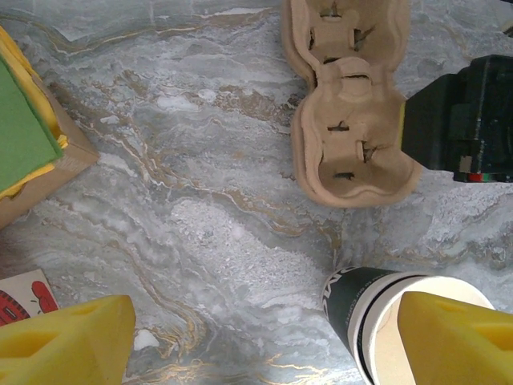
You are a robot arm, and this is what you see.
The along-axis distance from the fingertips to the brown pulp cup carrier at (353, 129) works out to 223 mm.
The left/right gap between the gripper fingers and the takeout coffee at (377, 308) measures 68 mm right.
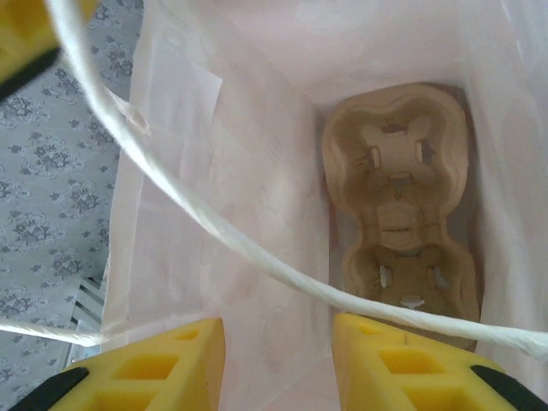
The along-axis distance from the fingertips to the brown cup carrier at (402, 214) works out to 170 mm.
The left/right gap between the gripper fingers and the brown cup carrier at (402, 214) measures 102 mm right.
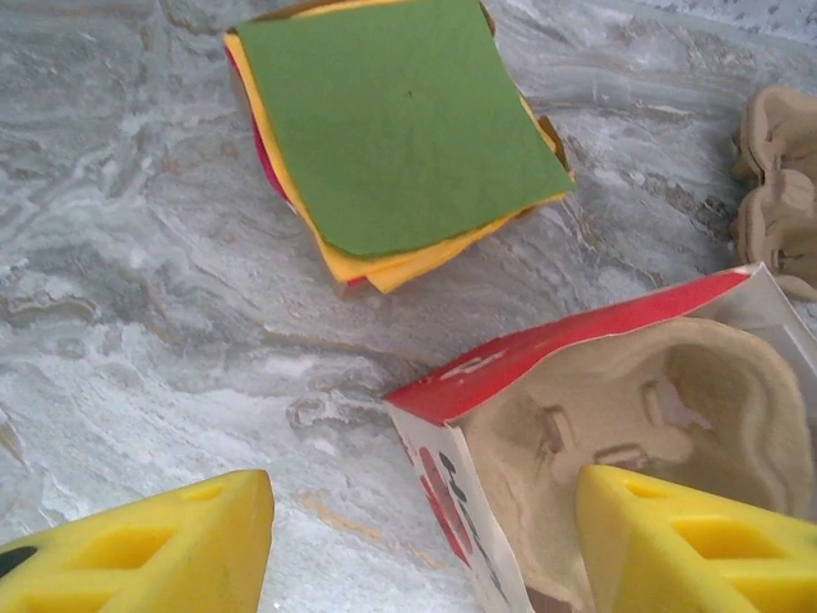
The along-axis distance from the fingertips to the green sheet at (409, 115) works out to 335 mm.
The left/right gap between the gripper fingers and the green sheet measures 10 mm left.
